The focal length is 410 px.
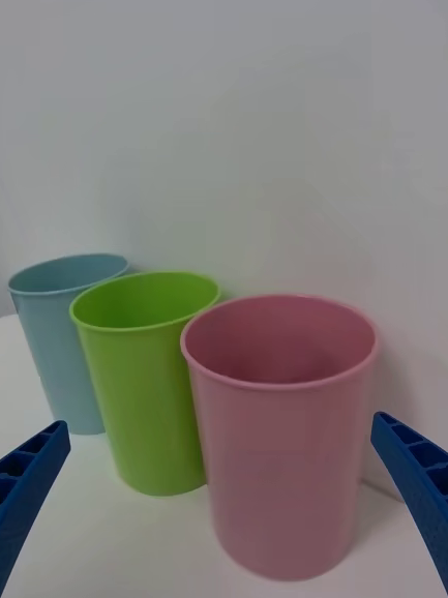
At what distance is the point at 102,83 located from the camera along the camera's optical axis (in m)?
0.52

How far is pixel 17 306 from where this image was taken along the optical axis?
20.25 inches

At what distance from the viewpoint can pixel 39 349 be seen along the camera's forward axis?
52.5cm

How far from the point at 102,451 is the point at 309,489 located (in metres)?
0.32

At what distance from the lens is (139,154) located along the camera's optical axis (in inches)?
20.59

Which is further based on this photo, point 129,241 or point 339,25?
point 129,241

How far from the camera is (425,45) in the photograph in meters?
0.29

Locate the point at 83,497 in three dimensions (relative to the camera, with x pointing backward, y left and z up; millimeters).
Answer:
(-467, 166, -234)

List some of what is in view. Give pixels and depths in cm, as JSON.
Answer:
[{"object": "pink bin", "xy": [285, 435], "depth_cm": 29.3}]

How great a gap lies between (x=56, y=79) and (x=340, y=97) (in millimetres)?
440

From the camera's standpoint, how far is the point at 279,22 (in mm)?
356

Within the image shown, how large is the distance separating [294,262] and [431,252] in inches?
5.22

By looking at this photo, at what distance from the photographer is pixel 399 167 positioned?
0.33 m

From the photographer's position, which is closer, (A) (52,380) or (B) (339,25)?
(B) (339,25)

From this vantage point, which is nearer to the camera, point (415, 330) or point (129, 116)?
point (415, 330)

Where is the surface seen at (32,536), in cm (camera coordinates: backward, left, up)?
(-42.2, 20.6, -25.6)

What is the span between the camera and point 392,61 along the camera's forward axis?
12.25 inches

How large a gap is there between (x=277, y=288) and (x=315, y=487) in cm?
20.9
